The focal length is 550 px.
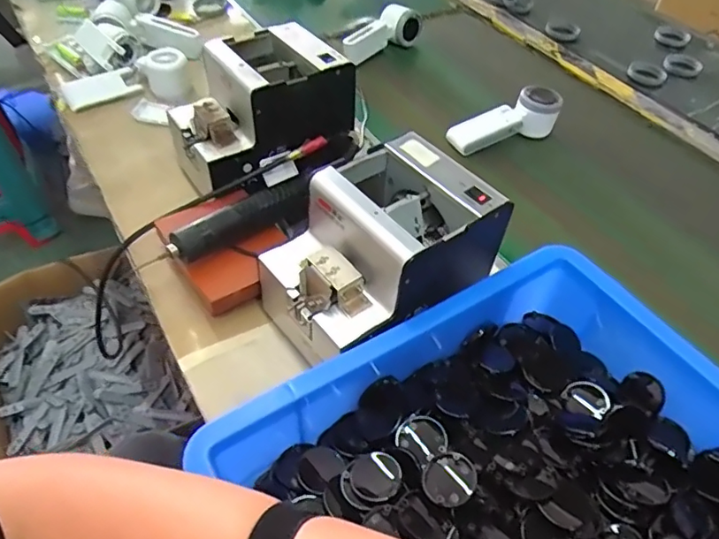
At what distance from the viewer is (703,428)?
443mm

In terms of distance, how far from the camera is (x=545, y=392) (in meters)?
0.469

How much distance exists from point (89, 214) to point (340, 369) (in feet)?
4.916

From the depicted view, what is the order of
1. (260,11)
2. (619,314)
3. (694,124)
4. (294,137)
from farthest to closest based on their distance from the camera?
(260,11), (694,124), (294,137), (619,314)

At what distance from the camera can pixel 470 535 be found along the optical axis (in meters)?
0.369

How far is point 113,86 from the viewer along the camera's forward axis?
0.762 m

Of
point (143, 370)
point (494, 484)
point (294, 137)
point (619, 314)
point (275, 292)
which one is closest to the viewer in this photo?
point (494, 484)

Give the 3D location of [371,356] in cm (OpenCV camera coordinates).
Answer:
(1.0, 6.7, 42.4)

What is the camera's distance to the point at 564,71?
0.908 metres

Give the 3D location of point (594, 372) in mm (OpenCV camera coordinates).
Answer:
(209, 91, 488)

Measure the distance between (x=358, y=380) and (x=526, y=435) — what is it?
136mm

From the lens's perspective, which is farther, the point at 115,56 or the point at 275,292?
the point at 115,56

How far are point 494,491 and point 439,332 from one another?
129 mm

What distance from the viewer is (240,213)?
0.532 meters

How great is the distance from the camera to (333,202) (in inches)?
18.87

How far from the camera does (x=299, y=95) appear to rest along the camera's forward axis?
1.877ft

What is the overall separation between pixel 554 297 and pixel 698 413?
147 mm

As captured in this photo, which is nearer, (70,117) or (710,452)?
(710,452)

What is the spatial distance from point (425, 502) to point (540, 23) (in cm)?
93.8

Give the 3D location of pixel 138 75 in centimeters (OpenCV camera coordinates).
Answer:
(-31.6, -27.8, 78.2)

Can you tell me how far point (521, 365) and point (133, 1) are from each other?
2.647 ft

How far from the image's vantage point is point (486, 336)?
0.498 m
